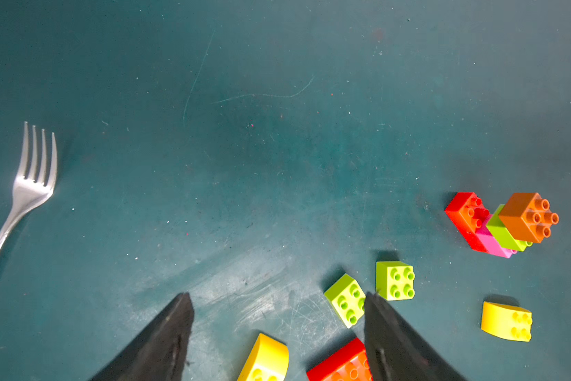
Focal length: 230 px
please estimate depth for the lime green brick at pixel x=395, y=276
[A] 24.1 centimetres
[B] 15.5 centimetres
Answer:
A
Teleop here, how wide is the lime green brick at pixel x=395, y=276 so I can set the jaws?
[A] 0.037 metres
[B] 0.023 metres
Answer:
A
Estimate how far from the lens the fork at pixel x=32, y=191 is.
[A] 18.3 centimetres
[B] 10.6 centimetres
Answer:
A
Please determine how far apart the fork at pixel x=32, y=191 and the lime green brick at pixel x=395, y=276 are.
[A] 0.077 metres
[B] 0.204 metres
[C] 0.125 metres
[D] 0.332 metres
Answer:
D
